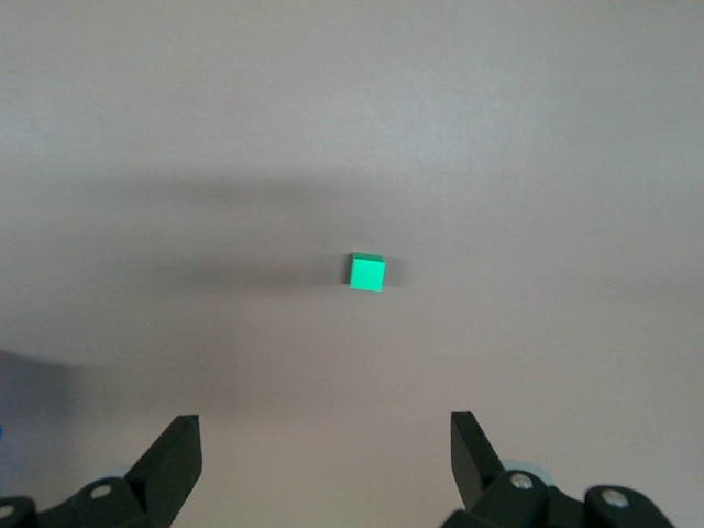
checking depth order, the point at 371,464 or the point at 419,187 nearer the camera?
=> the point at 419,187
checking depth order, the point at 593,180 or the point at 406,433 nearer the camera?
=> the point at 593,180
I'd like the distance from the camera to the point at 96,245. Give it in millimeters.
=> 499 millimetres
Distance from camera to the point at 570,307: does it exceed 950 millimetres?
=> no
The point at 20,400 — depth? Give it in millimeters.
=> 548 millimetres
